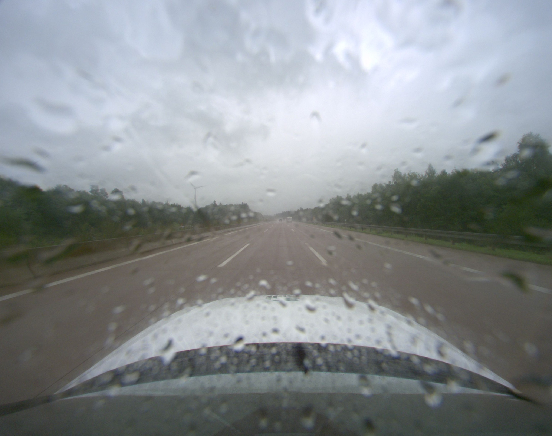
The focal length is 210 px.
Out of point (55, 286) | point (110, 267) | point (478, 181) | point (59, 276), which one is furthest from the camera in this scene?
point (478, 181)

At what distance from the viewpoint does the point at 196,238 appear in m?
15.8

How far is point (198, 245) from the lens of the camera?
1213 centimetres

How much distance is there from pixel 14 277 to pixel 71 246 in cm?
169

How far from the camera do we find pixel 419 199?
40.2 m

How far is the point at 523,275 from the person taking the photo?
511 centimetres

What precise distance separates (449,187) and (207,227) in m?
37.6

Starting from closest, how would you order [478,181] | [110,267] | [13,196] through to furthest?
[110,267] < [478,181] < [13,196]

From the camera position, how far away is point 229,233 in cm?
2272

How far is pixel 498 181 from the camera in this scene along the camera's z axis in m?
37.0

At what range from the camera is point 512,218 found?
23.8 meters

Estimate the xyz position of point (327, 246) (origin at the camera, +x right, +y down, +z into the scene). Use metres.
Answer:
(2.43, 1.51, 10.51)

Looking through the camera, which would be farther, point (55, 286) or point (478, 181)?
point (478, 181)

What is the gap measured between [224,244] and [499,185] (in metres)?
44.6

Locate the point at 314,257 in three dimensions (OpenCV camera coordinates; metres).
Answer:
(1.31, 1.52, 7.86)

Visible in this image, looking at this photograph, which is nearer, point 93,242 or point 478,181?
point 93,242

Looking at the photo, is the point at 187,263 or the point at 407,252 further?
the point at 407,252

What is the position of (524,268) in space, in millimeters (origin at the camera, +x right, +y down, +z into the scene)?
(6809, 1429, 5755)

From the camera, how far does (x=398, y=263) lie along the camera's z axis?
6.53m

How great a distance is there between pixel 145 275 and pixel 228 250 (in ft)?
14.6

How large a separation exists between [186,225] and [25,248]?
9.86 metres

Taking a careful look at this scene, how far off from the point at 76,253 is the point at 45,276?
122 centimetres

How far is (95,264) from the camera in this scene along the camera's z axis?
722cm
